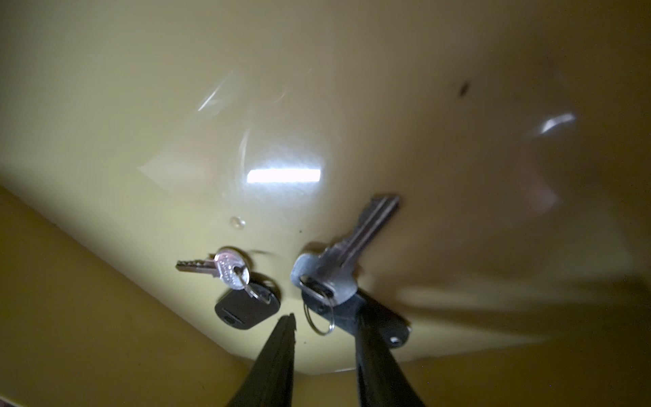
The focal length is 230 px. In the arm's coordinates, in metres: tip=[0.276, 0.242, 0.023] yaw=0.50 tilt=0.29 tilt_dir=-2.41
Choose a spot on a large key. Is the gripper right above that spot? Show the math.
Large key: at (343, 262)
Spot straight below the gripper: (326, 317)
Gap right in the image ≈ 0.007 m
Gap up in the image ≈ 0.033 m
Image right, in the arm's axes = (cos(yaw), sin(yaw)) = (cos(0.50), sin(0.50)) = (0.878, 0.479)
Image up, in the arm's axes = (-sin(yaw), cos(yaw)) = (-0.479, 0.878)
Move = gap right × image right + gap up × image up = 0.007 × (0.878, 0.479) + 0.033 × (-0.479, 0.878) = (-0.010, 0.032) m
Target = tip + move = (0.276, 0.242) + (-0.010, 0.032) = (0.266, 0.274) m
Distance to move = √((-0.010)² + 0.032²) = 0.034 m
Lined up (within 0.02 m)? 0.034 ≥ 0.02, so no
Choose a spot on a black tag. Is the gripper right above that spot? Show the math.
Black tag: at (246, 310)
Spot straight below the gripper: (326, 317)
Gap right in the image ≈ -0.042 m
Gap up in the image ≈ -0.011 m (as if seen from straight overhead; perspective puts the point's pixel above the landing spot)
Image right, in the arm's axes = (cos(yaw), sin(yaw)) = (cos(0.50), sin(0.50)) = (0.878, 0.479)
Image up, in the arm's axes = (-sin(yaw), cos(yaw)) = (-0.479, 0.878)
Move = gap right × image right + gap up × image up = -0.042 × (0.878, 0.479) + (-0.011) × (-0.479, 0.878) = (-0.032, -0.030) m
Target = tip + move = (0.276, 0.242) + (-0.032, -0.030) = (0.244, 0.212) m
Distance to move = √((-0.032)² + (-0.030)²) = 0.044 m
Lined up (within 0.02 m)? 0.044 ≥ 0.02, so no
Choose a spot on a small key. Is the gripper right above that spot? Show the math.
Small key: at (225, 269)
Spot straight below the gripper: (326, 317)
Gap right in the image ≈ -0.046 m
Gap up in the image ≈ 0.016 m
Image right, in the arm's axes = (cos(yaw), sin(yaw)) = (cos(0.50), sin(0.50)) = (0.878, 0.479)
Image up, in the arm's axes = (-sin(yaw), cos(yaw)) = (-0.479, 0.878)
Move = gap right × image right + gap up × image up = -0.046 × (0.878, 0.479) + 0.016 × (-0.479, 0.878) = (-0.048, -0.008) m
Target = tip + move = (0.276, 0.242) + (-0.048, -0.008) = (0.228, 0.234) m
Distance to move = √((-0.048)² + (-0.008)²) = 0.049 m
Lined up (within 0.02 m)? 0.049 ≥ 0.02, so no
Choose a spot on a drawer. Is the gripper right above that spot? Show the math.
Drawer: at (317, 105)
Spot straight below the gripper: (326, 317)
Gap right in the image ≈ -0.003 m
Gap up in the image ≈ 0.082 m
Image right, in the arm's axes = (cos(yaw), sin(yaw)) = (cos(0.50), sin(0.50)) = (0.878, 0.479)
Image up, in the arm's axes = (-sin(yaw), cos(yaw)) = (-0.479, 0.878)
Move = gap right × image right + gap up × image up = -0.003 × (0.878, 0.479) + 0.082 × (-0.479, 0.878) = (-0.042, 0.071) m
Target = tip + move = (0.276, 0.242) + (-0.042, 0.071) = (0.234, 0.313) m
Distance to move = √((-0.042)² + 0.071²) = 0.082 m
Lined up (within 0.02 m)? 0.082 ≥ 0.02, so no
